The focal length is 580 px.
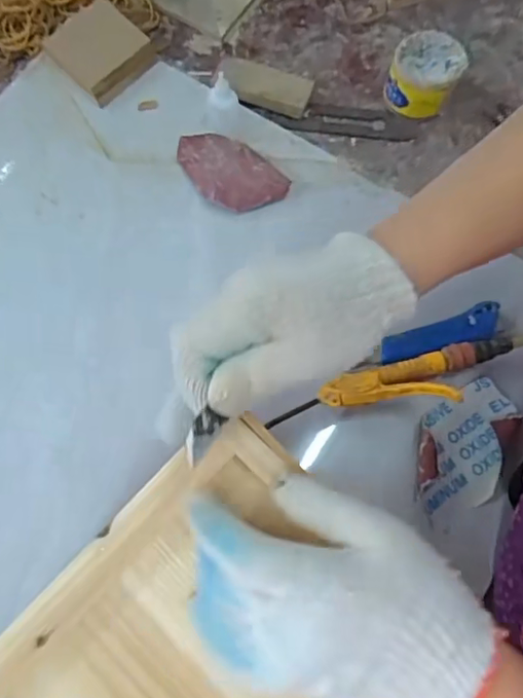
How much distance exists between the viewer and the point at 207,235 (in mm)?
643

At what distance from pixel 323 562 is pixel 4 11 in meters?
0.757

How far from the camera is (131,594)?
1.074 ft

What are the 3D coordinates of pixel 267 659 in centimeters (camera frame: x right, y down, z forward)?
(0.1, 14.5, 27.4)

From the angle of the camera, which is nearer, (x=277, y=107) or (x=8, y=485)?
(x=8, y=485)

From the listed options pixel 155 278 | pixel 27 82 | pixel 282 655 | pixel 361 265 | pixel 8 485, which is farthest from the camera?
pixel 27 82

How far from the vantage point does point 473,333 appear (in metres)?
0.605

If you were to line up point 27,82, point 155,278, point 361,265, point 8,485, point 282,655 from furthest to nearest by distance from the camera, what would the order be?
point 27,82 > point 155,278 > point 8,485 > point 361,265 > point 282,655

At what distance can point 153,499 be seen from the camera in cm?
33.0

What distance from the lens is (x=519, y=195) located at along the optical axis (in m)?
0.332

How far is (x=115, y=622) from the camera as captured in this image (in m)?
0.322

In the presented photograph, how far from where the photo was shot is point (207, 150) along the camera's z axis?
2.134ft

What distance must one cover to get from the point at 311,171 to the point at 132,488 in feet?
1.316

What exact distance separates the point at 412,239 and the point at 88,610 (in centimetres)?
27.4

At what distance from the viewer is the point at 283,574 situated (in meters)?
0.268

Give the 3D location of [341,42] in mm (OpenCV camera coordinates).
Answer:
(96, -384, 740)

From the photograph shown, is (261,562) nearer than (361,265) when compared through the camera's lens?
Yes

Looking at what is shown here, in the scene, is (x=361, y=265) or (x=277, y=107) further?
(x=277, y=107)

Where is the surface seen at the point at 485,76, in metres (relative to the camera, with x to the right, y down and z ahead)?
(0.264, -0.329, 0.732)

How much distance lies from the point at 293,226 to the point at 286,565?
44.2 centimetres

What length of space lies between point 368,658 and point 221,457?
0.127 meters

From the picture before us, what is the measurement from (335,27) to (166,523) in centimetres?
67.2

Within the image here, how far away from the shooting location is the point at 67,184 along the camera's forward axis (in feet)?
2.127
